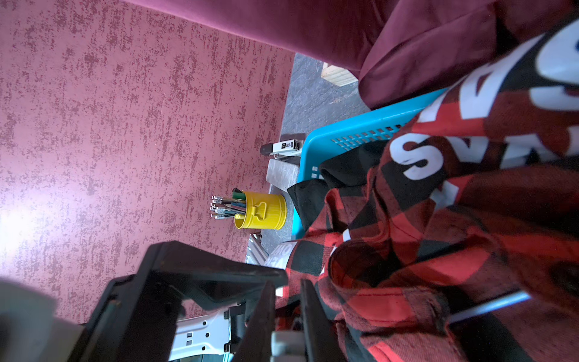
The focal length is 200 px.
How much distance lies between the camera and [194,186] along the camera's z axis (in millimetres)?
621

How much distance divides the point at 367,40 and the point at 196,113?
53.2cm

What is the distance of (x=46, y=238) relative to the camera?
0.48 m

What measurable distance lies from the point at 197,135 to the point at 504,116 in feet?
2.07

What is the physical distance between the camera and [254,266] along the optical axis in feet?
0.43

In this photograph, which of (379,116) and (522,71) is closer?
(522,71)

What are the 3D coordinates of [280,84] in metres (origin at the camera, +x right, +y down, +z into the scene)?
(-0.018, -0.295, 0.698)

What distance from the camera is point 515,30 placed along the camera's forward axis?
154 mm

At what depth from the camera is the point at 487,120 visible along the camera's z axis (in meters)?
0.10

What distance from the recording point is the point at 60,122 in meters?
0.46

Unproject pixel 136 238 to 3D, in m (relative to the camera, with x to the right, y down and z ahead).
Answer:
(-0.422, 0.163, 0.572)

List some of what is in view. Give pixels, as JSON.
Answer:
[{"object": "thin hanger wire", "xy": [488, 308]}]

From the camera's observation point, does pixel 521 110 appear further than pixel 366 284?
No

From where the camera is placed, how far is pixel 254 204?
0.50m

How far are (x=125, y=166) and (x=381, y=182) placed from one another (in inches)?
24.29

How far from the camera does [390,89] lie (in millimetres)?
199

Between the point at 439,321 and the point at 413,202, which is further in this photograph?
the point at 413,202

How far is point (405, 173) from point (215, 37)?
0.63 m
